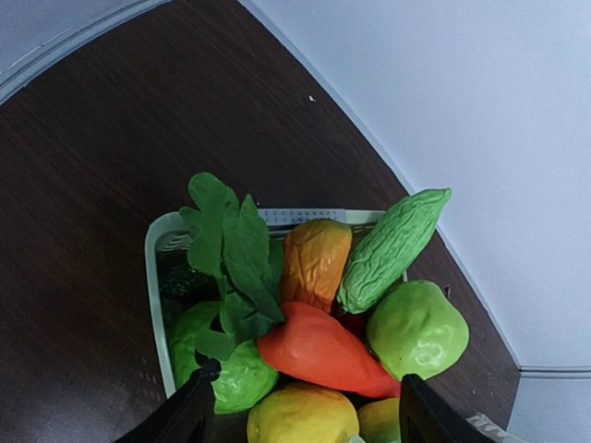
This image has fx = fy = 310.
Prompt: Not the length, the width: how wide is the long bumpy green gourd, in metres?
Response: 0.038m.

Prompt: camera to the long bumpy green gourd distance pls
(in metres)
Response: 0.222m.

